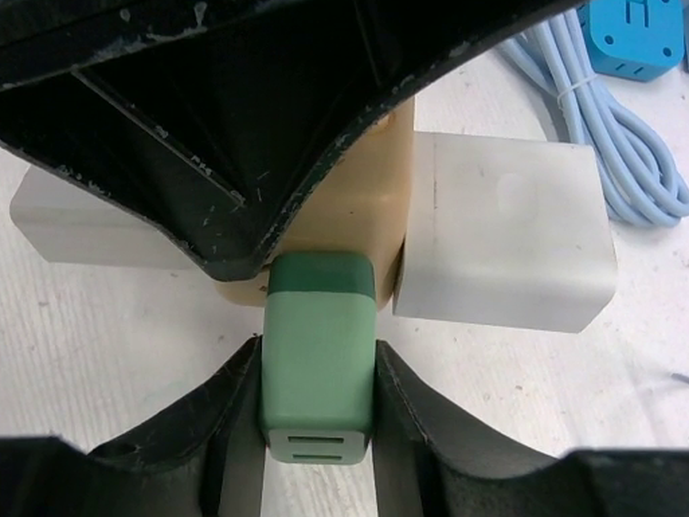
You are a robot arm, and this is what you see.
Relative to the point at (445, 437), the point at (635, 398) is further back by 20.2cm.
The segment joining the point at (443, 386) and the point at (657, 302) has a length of 14.0cm.
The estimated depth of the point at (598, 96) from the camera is 29.4cm.
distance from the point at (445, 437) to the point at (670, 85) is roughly 35.8cm
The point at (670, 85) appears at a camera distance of 34.8cm.
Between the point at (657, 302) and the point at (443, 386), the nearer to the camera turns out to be the point at (443, 386).
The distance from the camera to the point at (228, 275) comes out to 13.0cm.
